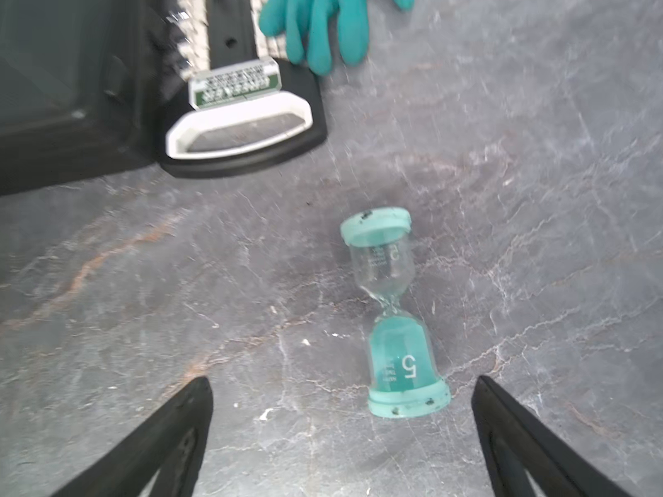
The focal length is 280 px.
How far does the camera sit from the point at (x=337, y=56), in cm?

Close to 23.3 cm.

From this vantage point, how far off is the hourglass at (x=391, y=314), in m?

Depth: 0.157 m.

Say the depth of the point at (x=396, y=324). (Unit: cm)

Its depth is about 15.2 cm.

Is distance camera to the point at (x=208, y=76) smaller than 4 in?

no

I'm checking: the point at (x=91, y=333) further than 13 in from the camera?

no

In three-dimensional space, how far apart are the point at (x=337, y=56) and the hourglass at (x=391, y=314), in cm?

About 20.4 cm.

